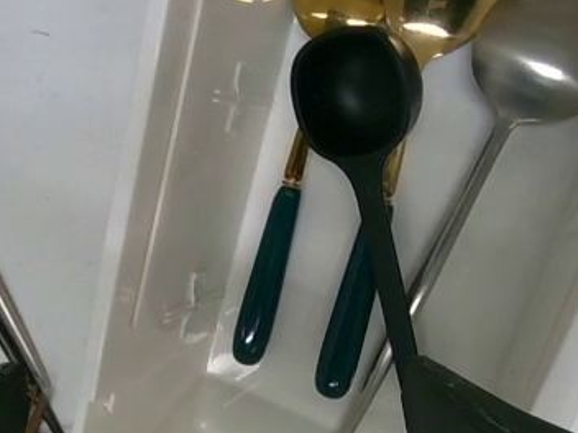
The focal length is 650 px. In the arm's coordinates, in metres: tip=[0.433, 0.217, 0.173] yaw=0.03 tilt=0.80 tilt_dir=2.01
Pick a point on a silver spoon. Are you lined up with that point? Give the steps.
Silver spoon: at (554, 48)
Where the gripper would land if lowered vertically: (343, 289)
Gap right in the image ≈ 0.074 m
Gap up in the image ≈ 0.086 m
Image right, in the arm's axes = (cos(yaw), sin(yaw)) = (cos(0.03), sin(0.03)) = (1.000, 0.030)
Image up, in the arm's axes = (-sin(yaw), cos(yaw)) = (-0.030, 1.000)
Move = gap right · image right + gap up · image up = 0.074 · (1.000, 0.030) + 0.086 · (-0.030, 1.000) = (0.071, 0.088) m
Goal = tip + move = (0.433, 0.217) + (0.071, 0.088) = (0.504, 0.305) m
Length of the move = √(0.071² + 0.088²) = 0.113 m
Lined up (within 0.02 m)? 0.113 ≥ 0.02, so no
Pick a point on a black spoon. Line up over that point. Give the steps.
Black spoon: at (357, 89)
Where the gripper would land if lowered vertically: (343, 289)
Gap right in the image ≈ 0.011 m
Gap up in the image ≈ 0.075 m
Image right, in the arm's axes = (cos(yaw), sin(yaw)) = (cos(0.03), sin(0.03)) = (1.000, 0.030)
Image up, in the arm's axes = (-sin(yaw), cos(yaw)) = (-0.030, 1.000)
Move = gap right · image right + gap up · image up = 0.011 · (1.000, 0.030) + 0.075 · (-0.030, 1.000) = (0.009, 0.075) m
Goal = tip + move = (0.433, 0.217) + (0.009, 0.075) = (0.442, 0.292) m
Length of the move = √(0.009² + 0.075²) = 0.076 m
Lined up to begin with (within 0.02 m)? 0.076 ≥ 0.02, so no
